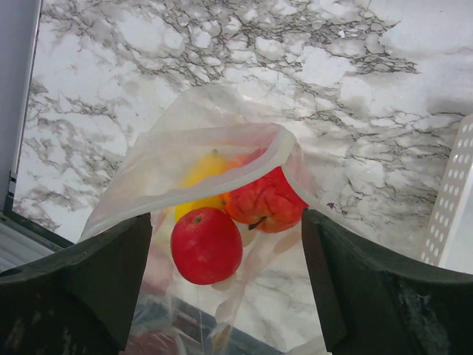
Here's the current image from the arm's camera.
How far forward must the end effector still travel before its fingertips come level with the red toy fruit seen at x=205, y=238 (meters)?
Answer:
Looks like 0.052 metres.
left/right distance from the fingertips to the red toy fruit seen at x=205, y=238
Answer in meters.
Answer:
Just about 0.025 metres to the left.
